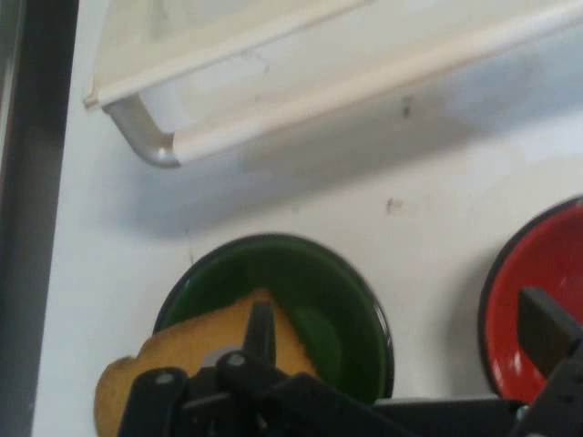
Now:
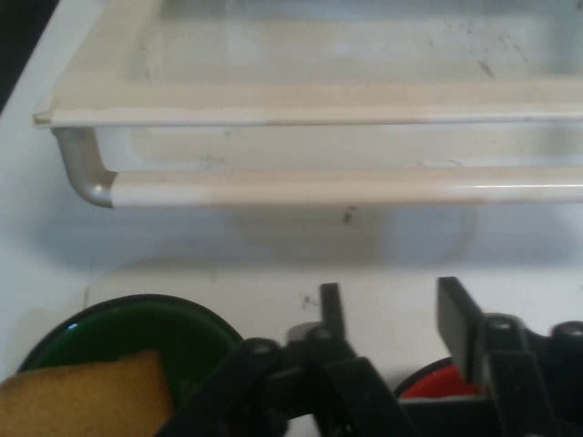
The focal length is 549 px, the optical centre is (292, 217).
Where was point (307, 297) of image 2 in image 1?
[389, 200]
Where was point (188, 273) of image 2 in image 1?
[270, 211]
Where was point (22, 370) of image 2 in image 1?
[157, 331]
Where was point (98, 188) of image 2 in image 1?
[162, 151]
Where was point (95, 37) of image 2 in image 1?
[112, 14]
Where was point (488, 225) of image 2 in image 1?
[555, 68]
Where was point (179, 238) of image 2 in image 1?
[252, 181]
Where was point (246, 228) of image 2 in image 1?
[310, 152]
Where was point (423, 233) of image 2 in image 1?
[488, 99]
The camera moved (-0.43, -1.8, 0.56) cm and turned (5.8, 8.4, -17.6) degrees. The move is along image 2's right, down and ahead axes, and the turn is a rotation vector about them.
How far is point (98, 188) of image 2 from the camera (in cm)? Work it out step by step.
Match in image 1: (162, 151)
Lens distortion: small
With the camera's turn undone = (162, 151) rotated by (-5.8, -8.4, 17.6) degrees = (95, 155)
Shift in y = 155 - 188 = -33 px
Pixels from centre = 155 - 217 = -62 px
Depth = (focal length * move down - pixels from centre * move ahead) / shift = (549 * (-1.8) - (-62) * 0.56) / (-33) = (-988.2 - (-34.72)) / (-33) = -953.48 / (-33) = 28.9 cm
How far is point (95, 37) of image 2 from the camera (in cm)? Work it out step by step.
Match in image 1: (112, 14)
Lens distortion: small
With the camera's turn undone = (112, 14) rotated by (-5.8, -8.4, 17.6) degrees = (92, 9)
Shift in y = 9 - 37 = -28 px
Pixels from centre = 9 - 217 = -208 px
Depth = (focal length * move down - pixels from centre * move ahead) / shift = (549 * (-1.8) - (-208) * 0.56) / (-28) = (-988.2 - (-116.48)) / (-28) = -871.72 / (-28) = 31.1 cm
